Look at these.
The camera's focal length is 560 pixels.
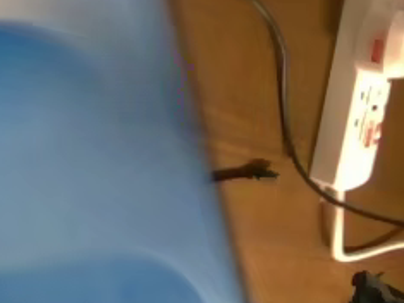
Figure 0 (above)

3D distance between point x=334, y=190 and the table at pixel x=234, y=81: 17.6 centimeters
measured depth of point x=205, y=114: 39.9 centimeters
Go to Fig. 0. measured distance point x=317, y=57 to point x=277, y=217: 13.6 centimeters
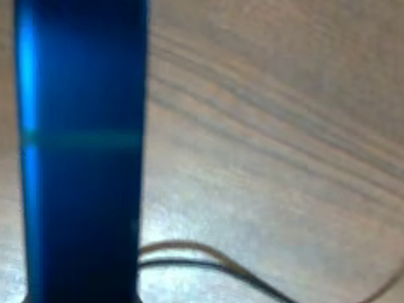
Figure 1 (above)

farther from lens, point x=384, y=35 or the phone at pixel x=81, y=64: point x=384, y=35
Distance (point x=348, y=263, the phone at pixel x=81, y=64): 35.3 centimeters
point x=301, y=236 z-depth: 35.4 centimeters
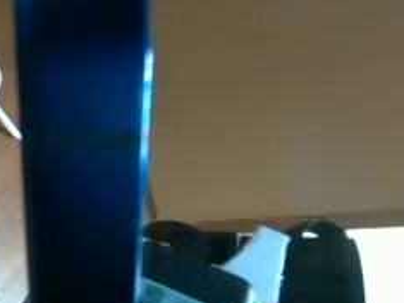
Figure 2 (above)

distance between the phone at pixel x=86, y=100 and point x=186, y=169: 94.4 centimeters
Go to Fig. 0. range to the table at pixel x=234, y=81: 41.1 centimeters
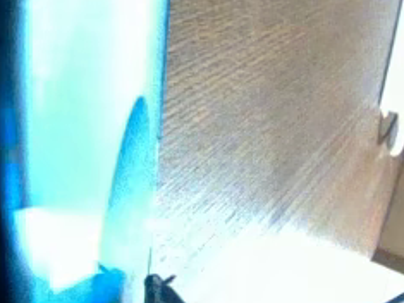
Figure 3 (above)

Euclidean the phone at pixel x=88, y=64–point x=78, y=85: 0.3 centimeters
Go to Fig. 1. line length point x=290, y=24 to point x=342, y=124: 7.2 centimeters
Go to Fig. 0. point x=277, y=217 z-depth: 49.5 centimeters
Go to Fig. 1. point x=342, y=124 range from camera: 33.2 centimeters
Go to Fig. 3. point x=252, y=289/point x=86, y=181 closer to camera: point x=86, y=181
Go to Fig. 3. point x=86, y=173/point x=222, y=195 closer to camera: point x=86, y=173
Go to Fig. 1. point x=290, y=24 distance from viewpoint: 29.0 centimeters
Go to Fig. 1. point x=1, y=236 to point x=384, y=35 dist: 22.7 centimeters
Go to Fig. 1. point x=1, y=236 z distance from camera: 26.6 centimeters
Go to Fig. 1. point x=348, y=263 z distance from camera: 38.1 centimeters
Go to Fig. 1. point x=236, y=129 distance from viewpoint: 30.1 centimeters
